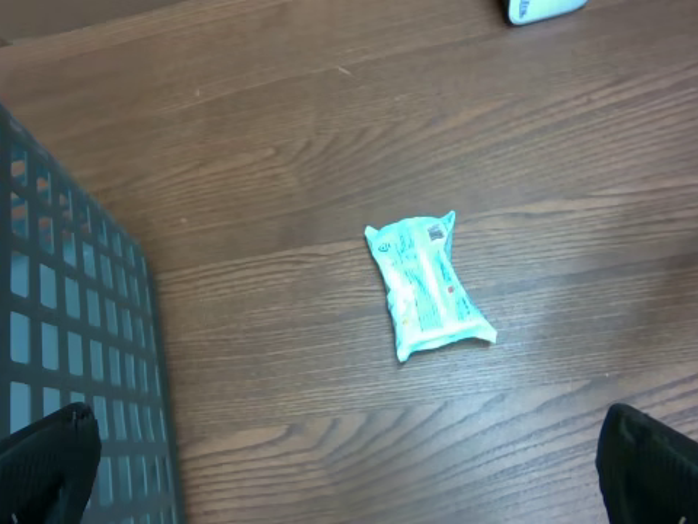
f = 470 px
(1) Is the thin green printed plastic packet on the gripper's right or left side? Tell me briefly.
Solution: Right!
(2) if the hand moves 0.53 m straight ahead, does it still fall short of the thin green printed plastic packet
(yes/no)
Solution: No
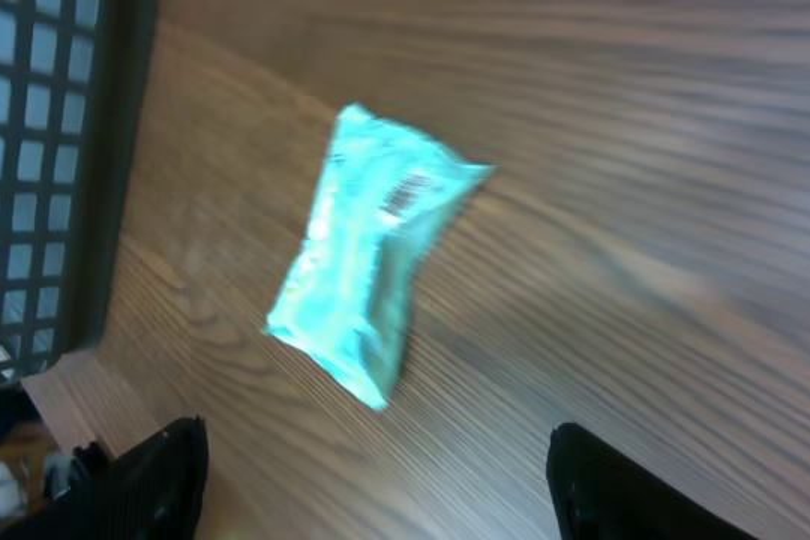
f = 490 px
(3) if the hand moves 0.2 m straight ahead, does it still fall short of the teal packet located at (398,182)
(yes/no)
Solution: No
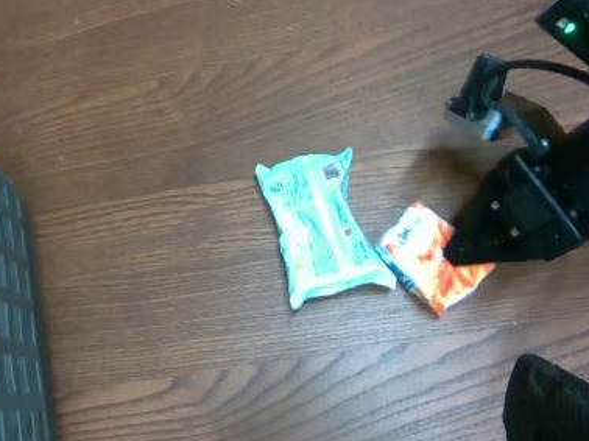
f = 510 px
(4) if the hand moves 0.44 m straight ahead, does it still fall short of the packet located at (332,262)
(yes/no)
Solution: No
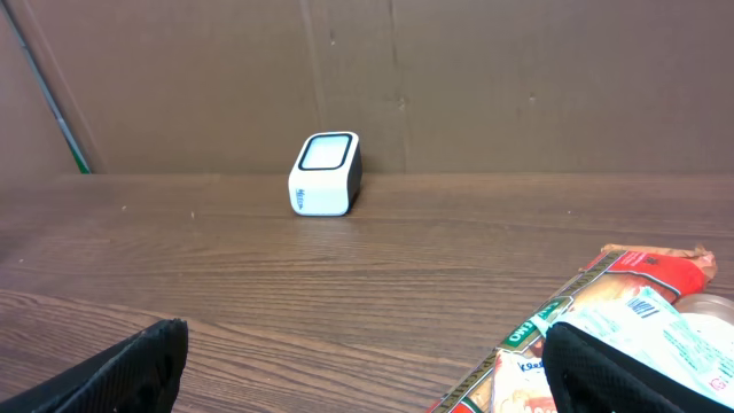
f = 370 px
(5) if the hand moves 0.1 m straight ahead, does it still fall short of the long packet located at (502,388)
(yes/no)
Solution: No
